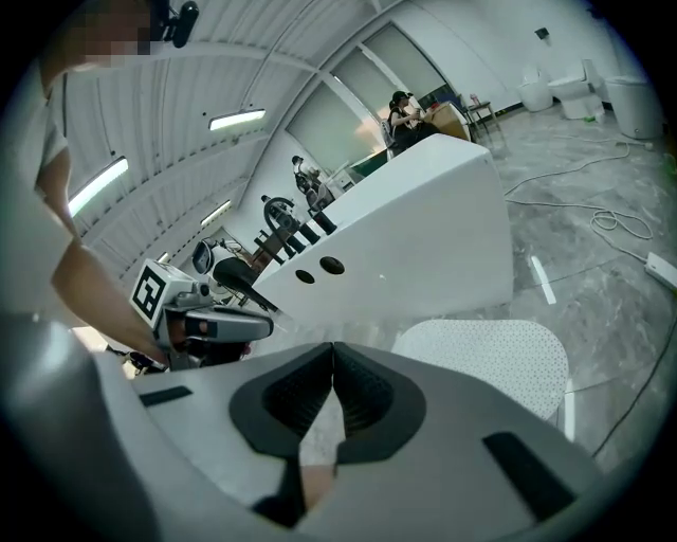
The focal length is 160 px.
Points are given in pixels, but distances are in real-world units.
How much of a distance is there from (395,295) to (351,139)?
3.733 m

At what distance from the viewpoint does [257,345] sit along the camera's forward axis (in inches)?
70.77

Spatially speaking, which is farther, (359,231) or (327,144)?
(327,144)

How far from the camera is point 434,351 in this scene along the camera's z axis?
547 mm

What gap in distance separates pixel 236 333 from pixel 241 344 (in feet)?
0.161

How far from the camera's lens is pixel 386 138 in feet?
5.577

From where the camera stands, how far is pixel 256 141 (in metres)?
3.014

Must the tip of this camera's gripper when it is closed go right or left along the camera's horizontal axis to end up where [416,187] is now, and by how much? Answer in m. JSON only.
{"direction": "right", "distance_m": 0.192}

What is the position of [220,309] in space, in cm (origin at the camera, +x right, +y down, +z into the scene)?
(-17.0, 6.2, 19.9)

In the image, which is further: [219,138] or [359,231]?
[219,138]

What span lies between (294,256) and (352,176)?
315.9 cm

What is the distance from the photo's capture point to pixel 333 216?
745mm

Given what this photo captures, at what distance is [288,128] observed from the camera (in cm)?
320.1

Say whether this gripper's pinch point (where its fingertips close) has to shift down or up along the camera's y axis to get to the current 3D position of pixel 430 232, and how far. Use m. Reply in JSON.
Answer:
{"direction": "up", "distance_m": 0.148}

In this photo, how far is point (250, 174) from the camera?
4.376 meters

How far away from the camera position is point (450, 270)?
0.456m

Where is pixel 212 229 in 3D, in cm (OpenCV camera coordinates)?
(-436.1, -132.3, 466.6)

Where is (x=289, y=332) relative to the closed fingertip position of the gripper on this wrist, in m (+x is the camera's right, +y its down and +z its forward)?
(-0.470, 0.595, 1.376)

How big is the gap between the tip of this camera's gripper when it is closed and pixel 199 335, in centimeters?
17.3

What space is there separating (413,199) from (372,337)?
719mm

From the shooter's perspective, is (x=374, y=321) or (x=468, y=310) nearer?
(x=468, y=310)

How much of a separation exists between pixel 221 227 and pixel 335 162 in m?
4.476

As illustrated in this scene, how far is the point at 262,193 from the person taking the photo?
4867 mm

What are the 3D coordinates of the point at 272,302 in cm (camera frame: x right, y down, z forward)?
(-55.2, 29.5, 128.4)

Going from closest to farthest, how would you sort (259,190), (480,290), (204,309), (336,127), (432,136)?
1. (204,309)
2. (480,290)
3. (432,136)
4. (336,127)
5. (259,190)

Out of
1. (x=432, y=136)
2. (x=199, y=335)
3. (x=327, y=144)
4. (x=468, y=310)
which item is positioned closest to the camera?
(x=199, y=335)

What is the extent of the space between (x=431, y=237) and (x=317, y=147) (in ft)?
13.655
